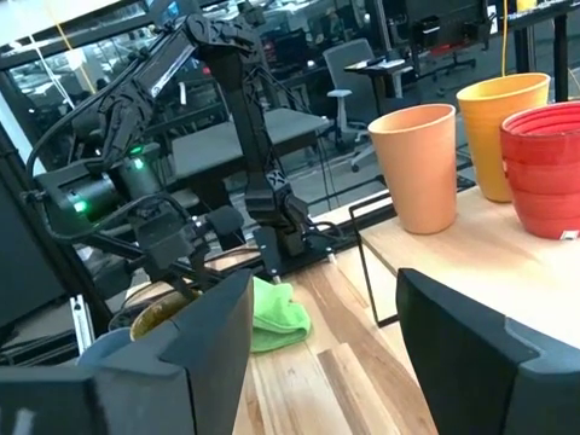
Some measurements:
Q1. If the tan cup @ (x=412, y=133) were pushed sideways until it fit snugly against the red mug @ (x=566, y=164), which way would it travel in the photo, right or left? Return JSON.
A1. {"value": "right"}

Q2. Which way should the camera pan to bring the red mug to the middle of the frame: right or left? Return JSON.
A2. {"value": "right"}

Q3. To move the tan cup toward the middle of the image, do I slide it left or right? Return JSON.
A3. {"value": "left"}

